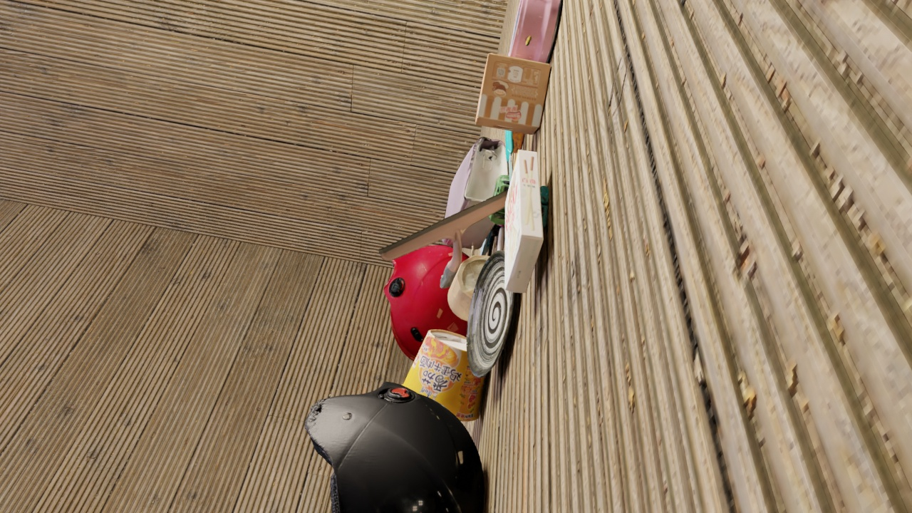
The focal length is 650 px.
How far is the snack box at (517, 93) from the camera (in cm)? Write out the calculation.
Endpoints: (518, 58), (505, 129)
Actual size ≈ 10.9 cm
Size in pixels = √((518 - 505)² + (129 - 58)²) = 72 px
Distance = focal length · actual size / size in pixels = 650 · 10.9 / 72 = 98.4 cm
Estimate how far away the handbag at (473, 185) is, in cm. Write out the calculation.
Endpoints: (496, 139), (465, 247)
Actual size ≈ 21.4 cm
Size in pixels = √((496 - 465)² + (247 - 139)²) = 112 px
Distance = focal length · actual size / size in pixels = 650 · 21.4 / 112 = 124.2 cm
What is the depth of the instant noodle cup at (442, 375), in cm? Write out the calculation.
Endpoints: (404, 379), (479, 415)
Actual size ≈ 13.3 cm
Size in pixels = √((479 - 404)² + (415 - 379)²) = 83 px
Distance = focal length · actual size / size in pixels = 650 · 13.3 / 83 = 104.2 cm
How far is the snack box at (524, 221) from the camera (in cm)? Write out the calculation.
Endpoints: (523, 150), (522, 293)
Actual size ≈ 16.4 cm
Size in pixels = √((523 - 522)² + (293 - 150)²) = 143 px
Distance = focal length · actual size / size in pixels = 650 · 16.4 / 143 = 74.5 cm
